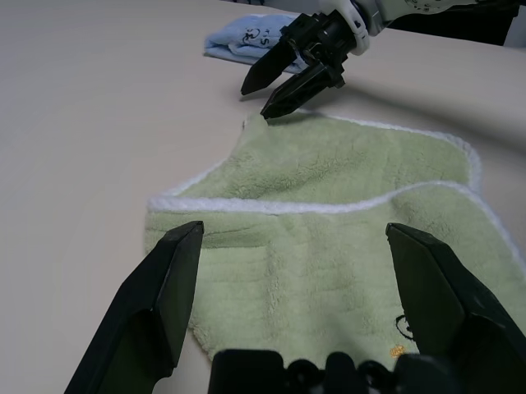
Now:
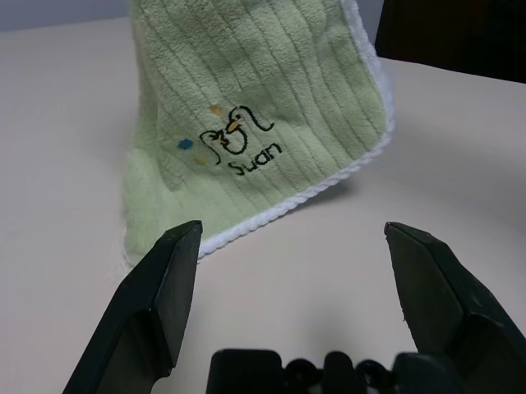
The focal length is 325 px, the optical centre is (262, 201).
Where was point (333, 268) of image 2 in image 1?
[291, 152]
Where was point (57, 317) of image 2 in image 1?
[93, 185]
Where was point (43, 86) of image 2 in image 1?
[19, 32]
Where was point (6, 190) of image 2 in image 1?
[20, 113]
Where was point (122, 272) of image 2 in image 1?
[134, 159]
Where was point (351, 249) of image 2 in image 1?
[304, 142]
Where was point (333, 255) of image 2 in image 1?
[291, 146]
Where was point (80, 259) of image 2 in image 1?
[99, 154]
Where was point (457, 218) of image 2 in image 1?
[385, 124]
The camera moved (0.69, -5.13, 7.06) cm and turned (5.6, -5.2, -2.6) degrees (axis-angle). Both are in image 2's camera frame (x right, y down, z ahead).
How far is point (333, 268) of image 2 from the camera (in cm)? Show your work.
In image 1: (291, 152)
Lens distortion: small
With the camera's turn undone = (291, 152) rotated by (-5.6, 5.2, 2.6) degrees = (322, 186)
Parallax in y = 186 - 268 = -82 px
Pixels from centre = 186 - 201 = -15 px
Depth = (focal length * move down - pixels from centre * move ahead) / parallax = (325 * (-5.13) - (-15) * 7.06) / (-82) = (-1667.25 - (-105.9)) / (-82) = -1561.35 / (-82) = 19.0 cm
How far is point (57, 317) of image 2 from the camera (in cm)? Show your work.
In image 1: (93, 185)
Lens distortion: small
With the camera's turn undone = (93, 185) rotated by (-5.6, 5.2, 2.6) degrees = (129, 210)
Parallax in y = 210 - 317 = -107 px
Pixels from centre = 210 - 201 = 9 px
Depth = (focal length * move down - pixels from centre * move ahead) / parallax = (325 * (-5.13) - 9 * 7.06) / (-107) = (-1667.25 - 63.54) / (-107) = -1730.79 / (-107) = 16.2 cm
